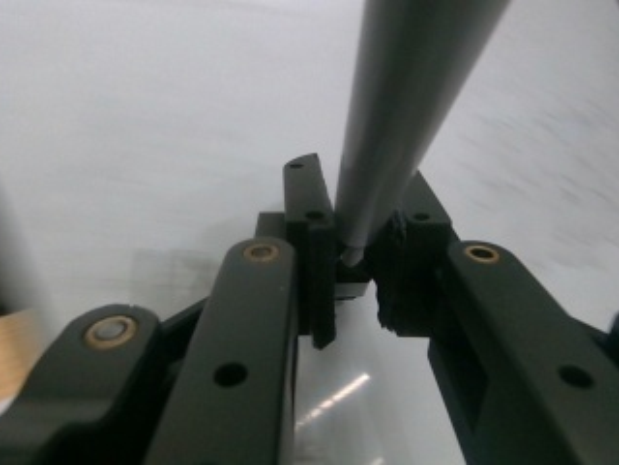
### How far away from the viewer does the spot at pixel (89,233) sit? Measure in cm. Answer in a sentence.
Relative to the camera, the spot at pixel (89,233) sits at a depth of 10.0 cm.

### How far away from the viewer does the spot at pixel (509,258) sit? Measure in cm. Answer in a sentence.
Relative to the camera, the spot at pixel (509,258) sits at a depth of 7.8 cm.

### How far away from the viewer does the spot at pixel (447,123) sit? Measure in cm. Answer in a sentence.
Relative to the camera, the spot at pixel (447,123) sits at a depth of 16.9 cm.

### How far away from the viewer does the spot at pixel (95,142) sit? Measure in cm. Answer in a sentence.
Relative to the camera, the spot at pixel (95,142) sits at a depth of 10.7 cm.

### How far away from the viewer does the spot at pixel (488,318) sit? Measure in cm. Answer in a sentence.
Relative to the camera, the spot at pixel (488,318) sits at a depth of 6.4 cm.

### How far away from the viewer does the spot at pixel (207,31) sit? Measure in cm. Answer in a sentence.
Relative to the camera, the spot at pixel (207,31) sits at a depth of 13.2 cm.

